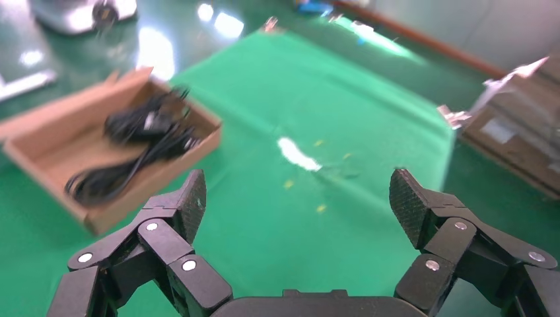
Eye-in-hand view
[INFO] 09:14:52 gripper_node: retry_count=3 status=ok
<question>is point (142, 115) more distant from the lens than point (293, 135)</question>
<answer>No.</answer>
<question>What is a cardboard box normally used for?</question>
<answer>It is normally used for storing, packing or shipping things.</answer>
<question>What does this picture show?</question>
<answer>A black two-fingered gripper is held over a green surface, with an open cardboard box of black cables on the left and another brown box on the right.</answer>
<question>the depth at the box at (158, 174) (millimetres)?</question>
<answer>353 millimeters.</answer>
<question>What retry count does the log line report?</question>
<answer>The log line reports a retry count of 3.</answer>
